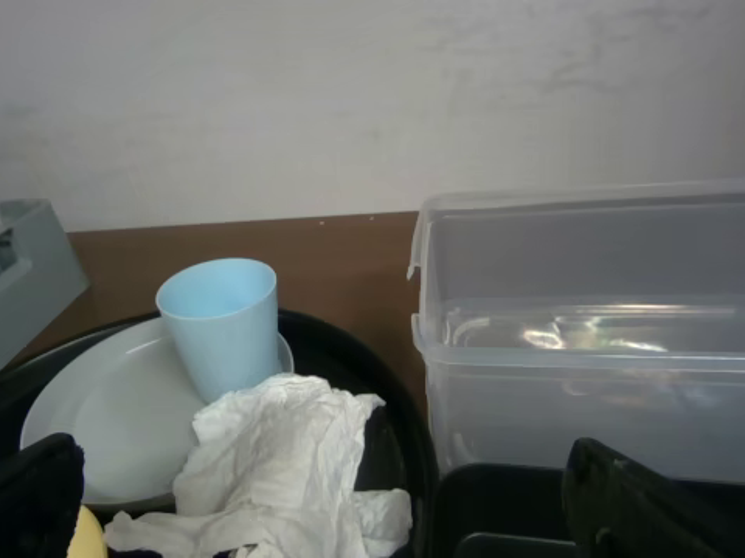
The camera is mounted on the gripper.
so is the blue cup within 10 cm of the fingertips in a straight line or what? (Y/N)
N.
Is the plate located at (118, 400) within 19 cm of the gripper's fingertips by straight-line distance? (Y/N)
N.
